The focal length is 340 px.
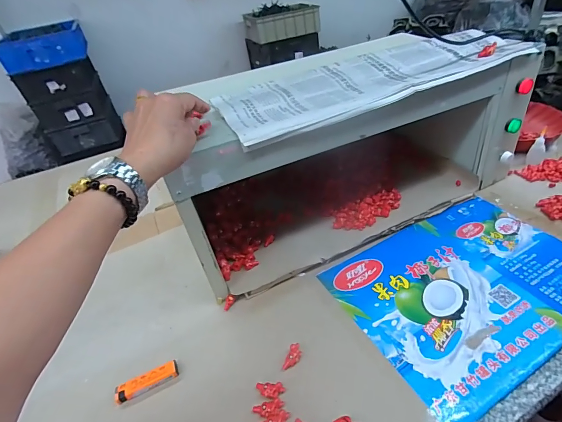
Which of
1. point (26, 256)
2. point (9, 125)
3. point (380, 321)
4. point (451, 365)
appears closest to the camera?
point (26, 256)

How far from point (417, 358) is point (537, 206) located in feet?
1.389

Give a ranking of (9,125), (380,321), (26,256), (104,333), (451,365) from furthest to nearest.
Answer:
(9,125) > (104,333) > (380,321) > (451,365) > (26,256)

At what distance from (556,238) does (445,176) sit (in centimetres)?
23.7

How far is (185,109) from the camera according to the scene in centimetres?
37.9

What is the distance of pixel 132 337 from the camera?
0.551 metres

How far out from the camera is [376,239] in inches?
24.56

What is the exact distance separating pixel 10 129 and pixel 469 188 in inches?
94.59

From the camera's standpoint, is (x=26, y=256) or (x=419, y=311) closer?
(x=26, y=256)

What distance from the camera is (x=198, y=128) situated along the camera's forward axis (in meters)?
0.430

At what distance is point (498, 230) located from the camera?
1.963 ft

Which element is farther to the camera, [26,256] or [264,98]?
[264,98]

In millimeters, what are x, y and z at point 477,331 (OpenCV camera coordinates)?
(280, 171, 456)

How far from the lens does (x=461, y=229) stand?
618 mm

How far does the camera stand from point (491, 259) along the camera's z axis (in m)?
0.548

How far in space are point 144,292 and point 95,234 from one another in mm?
386

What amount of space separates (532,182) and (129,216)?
0.793 metres

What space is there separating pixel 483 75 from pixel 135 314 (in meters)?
0.709

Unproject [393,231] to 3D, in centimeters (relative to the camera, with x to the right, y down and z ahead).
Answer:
(21.8, 4.0, 63.4)

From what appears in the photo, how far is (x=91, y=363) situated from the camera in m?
0.529

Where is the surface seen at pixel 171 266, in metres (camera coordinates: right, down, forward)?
(-0.211, 0.108, 0.672)

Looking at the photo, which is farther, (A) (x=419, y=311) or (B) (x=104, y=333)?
(B) (x=104, y=333)

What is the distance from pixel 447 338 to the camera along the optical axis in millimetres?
458
